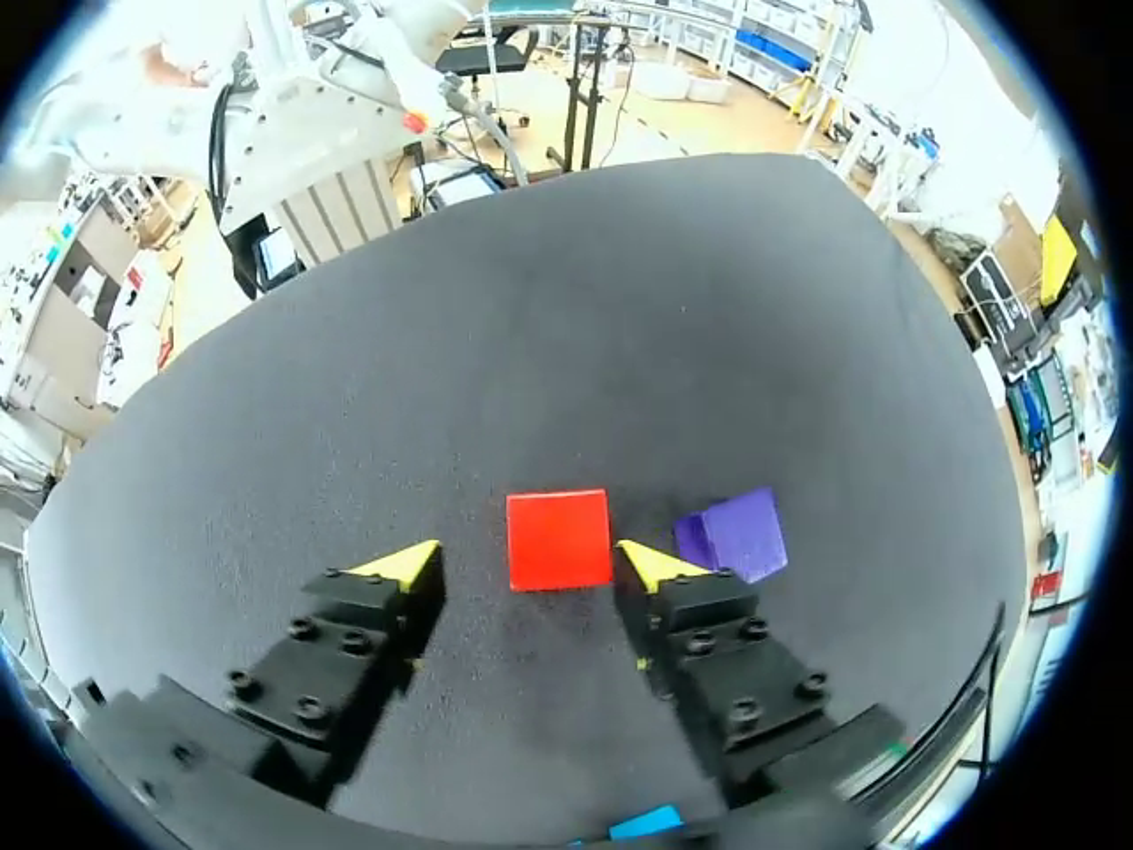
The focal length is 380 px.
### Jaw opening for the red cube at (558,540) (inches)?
1.2 in

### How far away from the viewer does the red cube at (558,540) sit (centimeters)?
10.6 cm

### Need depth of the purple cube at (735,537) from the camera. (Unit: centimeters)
10.6 cm

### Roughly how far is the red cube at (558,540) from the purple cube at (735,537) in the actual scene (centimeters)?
5.9 cm

